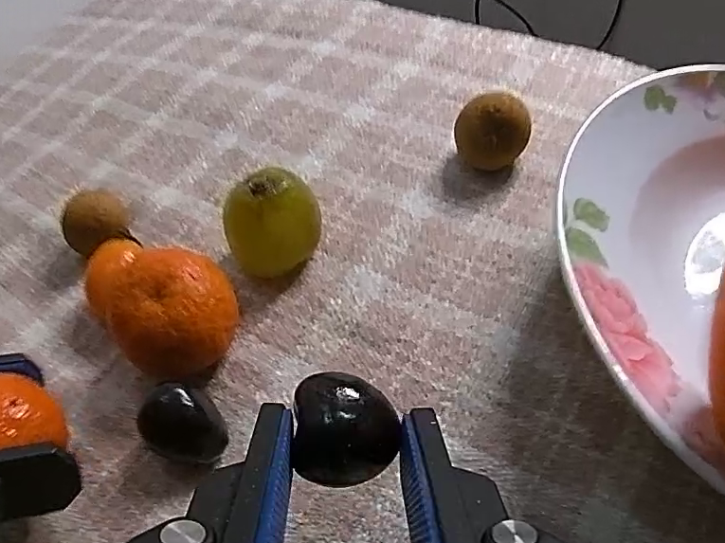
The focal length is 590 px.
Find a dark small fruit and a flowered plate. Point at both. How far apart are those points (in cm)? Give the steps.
Dark small fruit: pixel (343, 420), depth: about 11.6 cm
Flowered plate: pixel (659, 189), depth: about 17.1 cm
Gap across the image: about 11.9 cm
Depth gap = 17.1 - 11.6 = 5.5 cm
Straight-line distance = sqrt(gap across the image^2 + depth gap^2) = sqrt(11.9^2 + 5.5^2) = 13.1 cm
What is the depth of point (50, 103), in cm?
30.9
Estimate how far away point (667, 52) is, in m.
0.474
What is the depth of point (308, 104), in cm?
25.5
